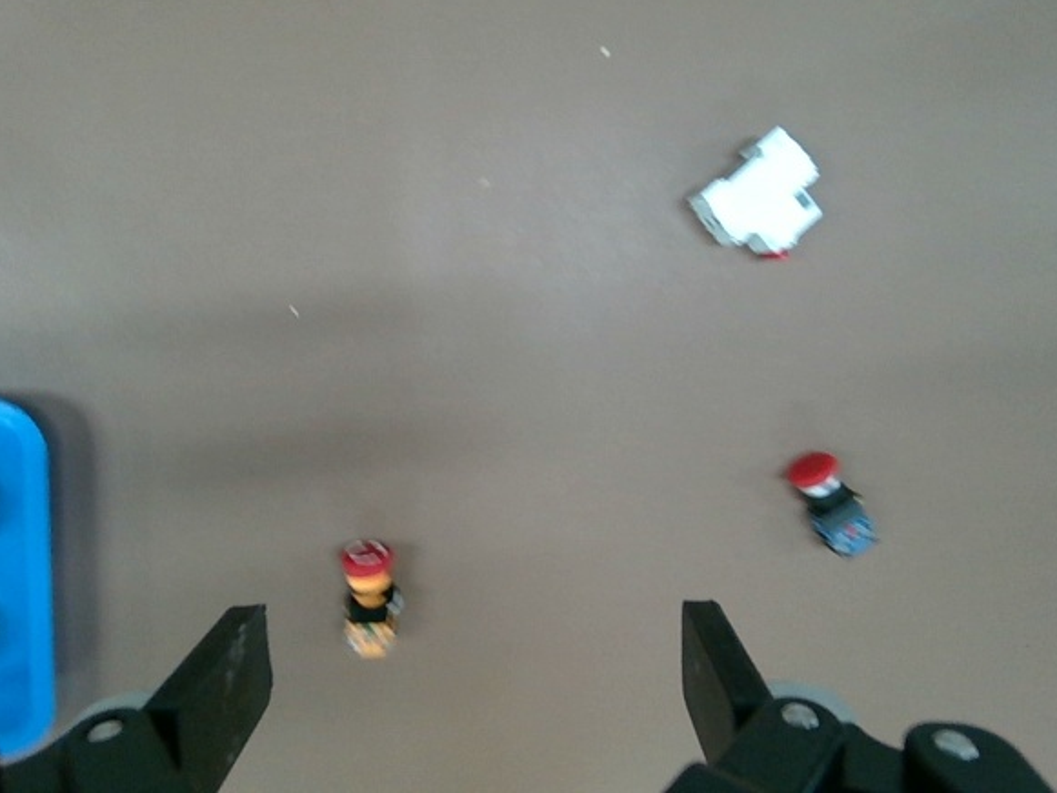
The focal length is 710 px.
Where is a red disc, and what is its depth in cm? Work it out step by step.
Position in the image: (814, 466)
Opposite edges: (788, 479), (837, 459)
Size in the image = √((837 − 788)² + (479 − 459)²) = 53 px
True size ≈ 3.9 cm
Distance from the camera = focal length × true size / size in the image = 710 × 3.9 / 53 = 52.2 cm
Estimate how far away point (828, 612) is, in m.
0.58
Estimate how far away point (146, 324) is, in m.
0.51
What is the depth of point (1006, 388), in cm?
56.2
